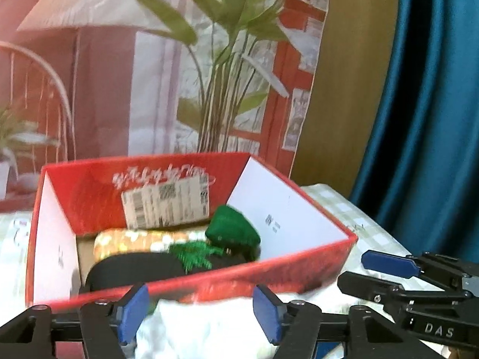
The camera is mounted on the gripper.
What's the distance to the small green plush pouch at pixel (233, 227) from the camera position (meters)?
0.340 m
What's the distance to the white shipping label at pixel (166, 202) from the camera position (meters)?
0.400 m
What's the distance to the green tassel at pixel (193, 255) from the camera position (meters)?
0.294 m
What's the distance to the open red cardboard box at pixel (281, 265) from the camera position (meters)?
0.217 m
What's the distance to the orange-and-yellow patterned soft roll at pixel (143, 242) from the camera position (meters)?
0.365 m
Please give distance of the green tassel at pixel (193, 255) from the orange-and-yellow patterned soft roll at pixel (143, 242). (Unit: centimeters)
9.7 cm
